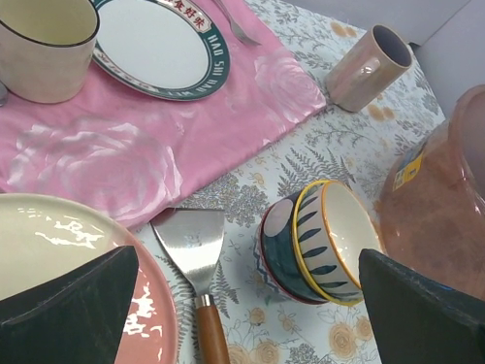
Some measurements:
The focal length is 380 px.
**Question:** Within the frame, could more equal-width items be lined up side by side to the left of the white blue-rimmed plate @ column 159, row 45 than to its right?
**Answer:** no

**Question:** To drag the white blue-rimmed plate @ column 159, row 45 away from the centre of the photo, which way should it be pulled, left or right?
**Answer:** left

